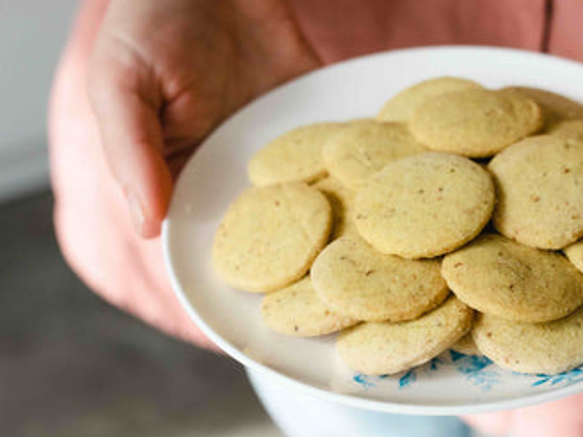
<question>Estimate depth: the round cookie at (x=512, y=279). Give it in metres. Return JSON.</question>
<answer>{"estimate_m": 0.494}</answer>
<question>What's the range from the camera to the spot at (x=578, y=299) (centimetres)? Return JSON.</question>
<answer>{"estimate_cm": 49.9}</answer>
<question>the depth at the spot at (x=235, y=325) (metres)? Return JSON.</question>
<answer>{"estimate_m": 0.502}</answer>
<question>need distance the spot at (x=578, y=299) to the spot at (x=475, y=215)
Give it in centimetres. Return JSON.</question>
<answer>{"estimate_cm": 4.8}</answer>
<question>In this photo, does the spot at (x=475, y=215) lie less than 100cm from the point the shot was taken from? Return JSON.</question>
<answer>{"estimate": true}</answer>
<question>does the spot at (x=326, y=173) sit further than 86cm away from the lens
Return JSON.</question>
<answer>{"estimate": false}</answer>
